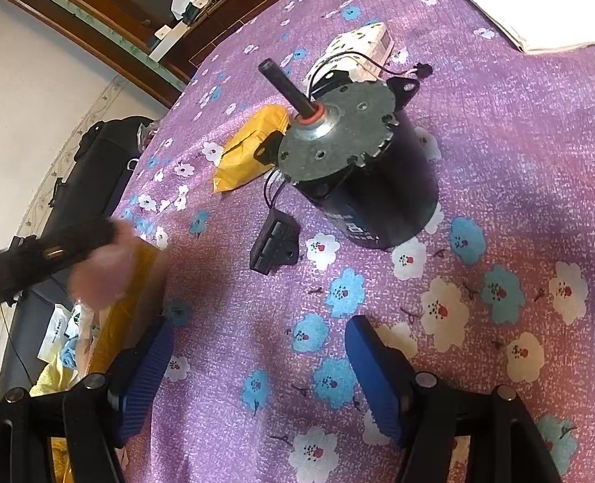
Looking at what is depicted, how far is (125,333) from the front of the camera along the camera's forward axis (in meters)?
0.194

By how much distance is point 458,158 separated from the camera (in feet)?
0.406

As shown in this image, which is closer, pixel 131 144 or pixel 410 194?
pixel 410 194

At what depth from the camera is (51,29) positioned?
1.009 meters

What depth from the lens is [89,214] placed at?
3.530ft

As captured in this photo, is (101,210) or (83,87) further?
(83,87)

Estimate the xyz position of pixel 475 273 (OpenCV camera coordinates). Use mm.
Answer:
(71, 12, 103)

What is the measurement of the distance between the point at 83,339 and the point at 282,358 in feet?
0.516

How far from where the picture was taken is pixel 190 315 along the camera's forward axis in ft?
0.660

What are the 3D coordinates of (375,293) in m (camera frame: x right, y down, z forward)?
(0.035, 0.023, 0.129)

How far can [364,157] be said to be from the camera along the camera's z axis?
9.5 cm

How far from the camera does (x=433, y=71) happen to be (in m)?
0.158

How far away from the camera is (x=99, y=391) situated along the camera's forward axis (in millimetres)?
63

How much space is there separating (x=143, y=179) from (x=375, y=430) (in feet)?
1.518

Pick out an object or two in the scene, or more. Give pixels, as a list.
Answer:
- counter (529, 185)

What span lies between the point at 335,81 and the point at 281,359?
13.5 cm

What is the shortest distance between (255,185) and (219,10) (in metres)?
1.171

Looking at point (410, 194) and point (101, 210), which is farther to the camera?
point (101, 210)
